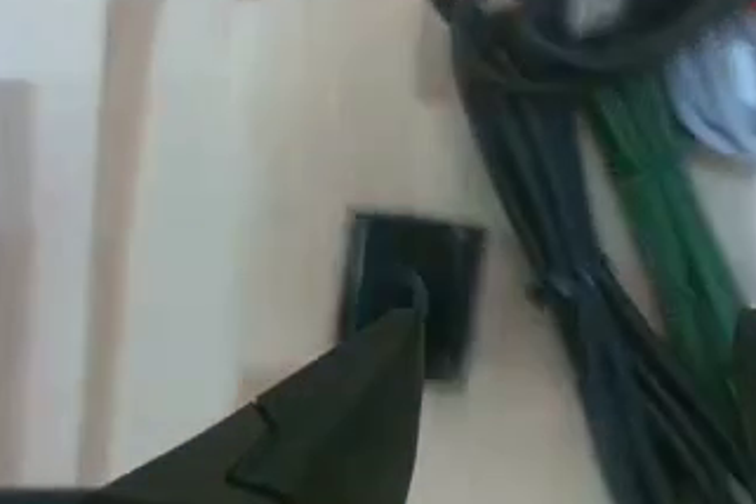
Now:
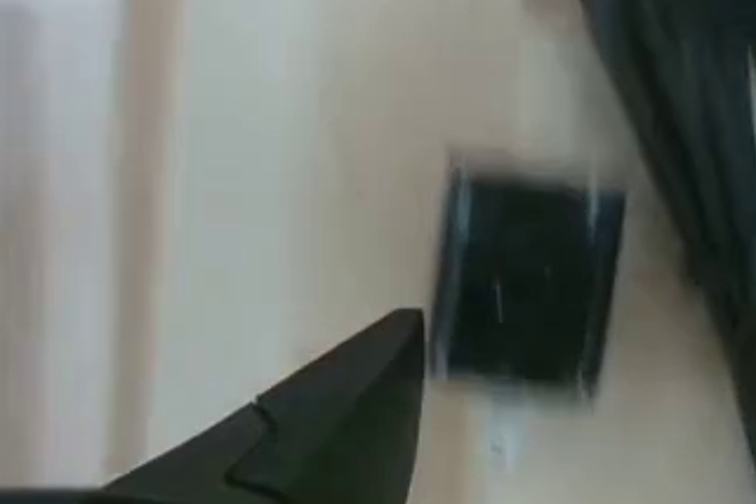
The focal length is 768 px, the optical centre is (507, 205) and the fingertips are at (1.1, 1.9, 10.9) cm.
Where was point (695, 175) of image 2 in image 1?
[535, 219]
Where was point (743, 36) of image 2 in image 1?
[571, 116]
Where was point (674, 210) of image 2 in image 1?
[522, 247]
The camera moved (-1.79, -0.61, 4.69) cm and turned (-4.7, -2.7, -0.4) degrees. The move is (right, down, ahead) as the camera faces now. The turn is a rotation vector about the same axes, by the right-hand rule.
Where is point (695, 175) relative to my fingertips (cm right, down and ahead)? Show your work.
In image 1: (535, 219)
Lens distortion: small
With the camera's turn undone = (535, 219) rotated by (4.7, 2.7, 0.4) degrees = (572, 156)
Disparity in x = 572 - 695 = -123 px
Pixels from centre = 572 - 507 = 65 px
Depth = (focal length × move right - pixels from centre × move ahead) / disparity = (768 × (-1.79) - 65 × 4.69) / (-123) = (-1374.72 - 304.85) / (-123) = -1679.57 / (-123) = 13.7 cm
Right of the camera = (x - centre x) × depth / focal length = (695 - 507) × 13.7 / 768 = 3.4 cm
Down from the camera = (y - centre y) × depth / focal length = (175 - 205) × 13.7 / 768 = -0.5 cm
Offset = (right, down, depth) - fingertips = (3.4, -0.5, 13.7) - (1.1, 1.9, 10.9) = (2.3, -2.4, 2.8) cm
Is that point where the fingertips would close? no
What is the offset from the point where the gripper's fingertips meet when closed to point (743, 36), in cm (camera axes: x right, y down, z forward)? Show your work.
In image 1: (571, 116)
Lens distortion: small
With the camera's turn undone = (571, 116) rotated by (4.7, 2.7, 0.4) degrees = (610, 51)
Disparity in x = 610 - 743 = -133 px
Pixels from centre = 610 - 507 = 103 px
Depth = (focal length × move right - pixels from centre × move ahead) / disparity = (768 × (-1.79) - 103 × 4.69) / (-133) = (-1374.72 - 483.07) / (-133) = -1857.79 / (-133) = 14.0 cm
Right of the camera = (x - centre x) × depth / focal length = (743 - 507) × 14.0 / 768 = 4.3 cm
Down from the camera = (y - centre y) × depth / focal length = (36 - 205) × 14.0 / 768 = -3.1 cm
Offset = (right, down, depth) - fingertips = (4.3, -3.1, 14.0) - (1.1, 1.9, 10.9) = (3.2, -5.0, 3.1) cm
Is that point where the fingertips would close? no
